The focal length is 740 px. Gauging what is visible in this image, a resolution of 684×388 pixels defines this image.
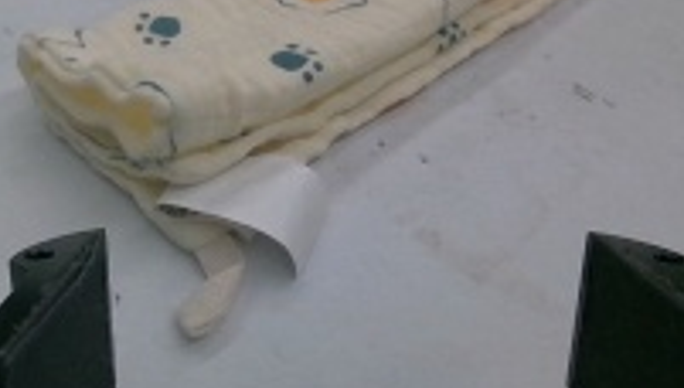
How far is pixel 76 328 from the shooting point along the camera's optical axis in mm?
85

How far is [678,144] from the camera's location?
0.872 feet

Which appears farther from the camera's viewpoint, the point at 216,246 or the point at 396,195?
the point at 396,195

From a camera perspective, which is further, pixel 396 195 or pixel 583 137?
pixel 583 137

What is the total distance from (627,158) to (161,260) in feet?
0.52

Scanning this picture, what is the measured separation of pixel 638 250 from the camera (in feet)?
0.32

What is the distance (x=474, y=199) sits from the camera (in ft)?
0.74

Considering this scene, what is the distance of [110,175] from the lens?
20.2cm

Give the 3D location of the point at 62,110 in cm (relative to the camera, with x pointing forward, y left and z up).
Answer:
(20.5, 8.0, 2.4)

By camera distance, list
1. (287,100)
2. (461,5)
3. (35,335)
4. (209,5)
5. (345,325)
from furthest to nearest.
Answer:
(461,5) > (209,5) > (287,100) > (345,325) > (35,335)

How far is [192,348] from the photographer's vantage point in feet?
0.57

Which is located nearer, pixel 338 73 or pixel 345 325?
pixel 345 325

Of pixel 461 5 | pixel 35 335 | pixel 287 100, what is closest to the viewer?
pixel 35 335

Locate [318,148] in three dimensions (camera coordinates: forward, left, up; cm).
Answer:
(22.3, 0.8, 1.3)

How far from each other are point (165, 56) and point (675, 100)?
0.19 m

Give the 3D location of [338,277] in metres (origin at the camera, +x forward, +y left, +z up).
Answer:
(0.196, 0.001, -0.022)

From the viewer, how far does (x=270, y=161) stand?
207 mm

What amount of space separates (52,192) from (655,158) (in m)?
0.19

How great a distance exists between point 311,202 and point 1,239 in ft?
0.27

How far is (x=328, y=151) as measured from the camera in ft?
0.76

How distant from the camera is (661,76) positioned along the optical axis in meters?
0.29

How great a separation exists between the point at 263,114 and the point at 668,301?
0.13 meters

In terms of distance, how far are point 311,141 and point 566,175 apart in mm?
84
